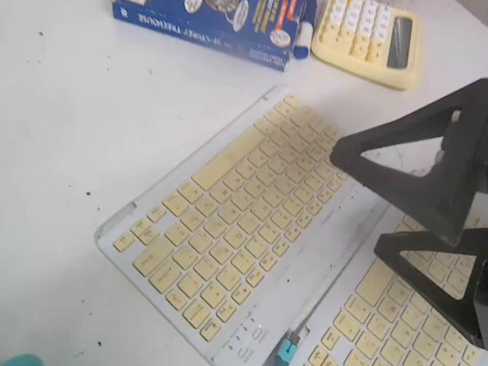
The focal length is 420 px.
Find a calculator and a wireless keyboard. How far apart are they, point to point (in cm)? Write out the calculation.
Calculator: at (366, 34), depth ~ 49.4 cm
Wireless keyboard: at (236, 242), depth ~ 33.9 cm
Difference in the image plane ~ 25.0 cm
Depth difference = 49.4 - 33.9 = 15.5 cm
Total distance = sqrt(difference in the image plane**2 + depth difference**2) = sqrt(25.0**2 + 15.5**2) = 29.4 cm
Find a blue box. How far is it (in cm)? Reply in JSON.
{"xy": [228, 3], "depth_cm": 47.0}
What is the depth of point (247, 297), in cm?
31.7
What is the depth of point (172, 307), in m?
0.303
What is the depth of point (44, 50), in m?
0.416
